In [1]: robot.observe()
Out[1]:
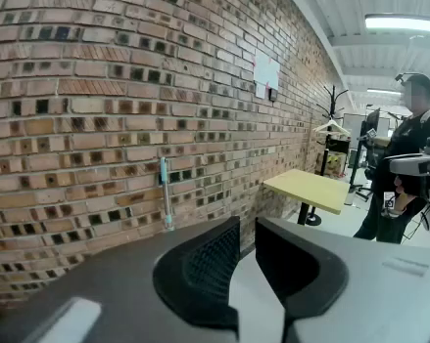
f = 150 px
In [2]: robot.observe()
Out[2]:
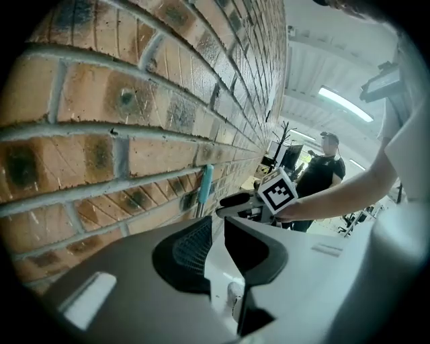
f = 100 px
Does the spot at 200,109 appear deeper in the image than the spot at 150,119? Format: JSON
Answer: {"value": true}
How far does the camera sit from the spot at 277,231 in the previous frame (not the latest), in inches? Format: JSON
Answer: {"value_in": 3.2}
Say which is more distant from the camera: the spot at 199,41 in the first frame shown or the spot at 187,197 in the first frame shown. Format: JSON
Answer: {"value": "spot at 187,197 in the first frame shown"}
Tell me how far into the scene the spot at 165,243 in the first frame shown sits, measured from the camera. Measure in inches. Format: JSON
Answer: {"value_in": 3.1}
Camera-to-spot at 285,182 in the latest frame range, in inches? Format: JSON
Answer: {"value_in": 7.1}
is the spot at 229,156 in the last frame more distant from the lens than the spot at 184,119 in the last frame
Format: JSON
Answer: {"value": true}
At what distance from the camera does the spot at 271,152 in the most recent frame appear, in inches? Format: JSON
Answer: {"value_in": 118.0}
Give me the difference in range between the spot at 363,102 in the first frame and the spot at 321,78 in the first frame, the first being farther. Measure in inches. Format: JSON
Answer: {"value_in": 40.1}
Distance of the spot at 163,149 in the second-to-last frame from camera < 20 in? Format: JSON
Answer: {"value": false}
